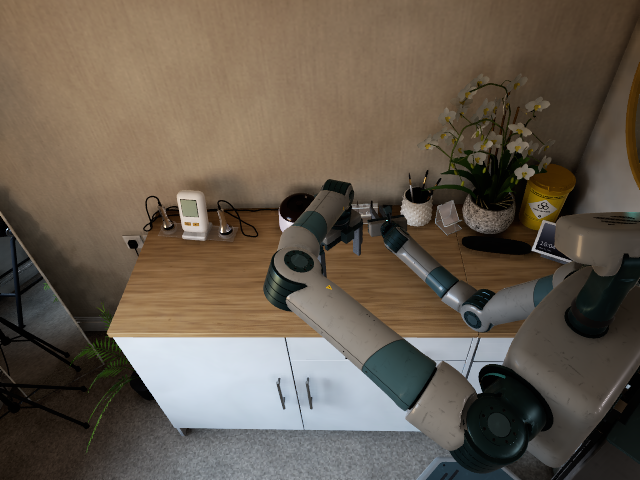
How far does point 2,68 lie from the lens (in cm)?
159.3

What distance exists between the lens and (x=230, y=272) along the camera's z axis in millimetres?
1758

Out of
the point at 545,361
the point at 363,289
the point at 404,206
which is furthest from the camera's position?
the point at 404,206

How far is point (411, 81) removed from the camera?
156.8cm

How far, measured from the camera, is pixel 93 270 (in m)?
2.349

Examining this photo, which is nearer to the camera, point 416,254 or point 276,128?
point 416,254

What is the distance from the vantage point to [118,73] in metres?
1.589

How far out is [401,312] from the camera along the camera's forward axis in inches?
62.46

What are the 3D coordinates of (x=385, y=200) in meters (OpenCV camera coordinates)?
(0.270, -0.163, 1.945)

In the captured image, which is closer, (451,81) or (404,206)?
(451,81)

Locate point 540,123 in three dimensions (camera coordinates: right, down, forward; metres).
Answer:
(0.776, -0.410, 1.662)

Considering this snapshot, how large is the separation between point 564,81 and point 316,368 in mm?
1294

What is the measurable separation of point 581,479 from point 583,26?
1.253 m

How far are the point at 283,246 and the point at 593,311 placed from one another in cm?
55.1

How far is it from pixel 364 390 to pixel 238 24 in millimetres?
1373

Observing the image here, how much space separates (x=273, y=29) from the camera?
1.464m

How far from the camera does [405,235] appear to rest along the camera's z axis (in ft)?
4.883

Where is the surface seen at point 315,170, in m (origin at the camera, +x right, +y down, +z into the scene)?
(-0.018, -0.272, 1.849)

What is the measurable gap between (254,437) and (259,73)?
1.633 meters

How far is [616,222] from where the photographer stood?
68.9 centimetres

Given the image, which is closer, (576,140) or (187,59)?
(187,59)

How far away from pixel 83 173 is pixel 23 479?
4.752 ft

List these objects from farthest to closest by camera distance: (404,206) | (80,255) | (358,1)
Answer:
(80,255), (404,206), (358,1)
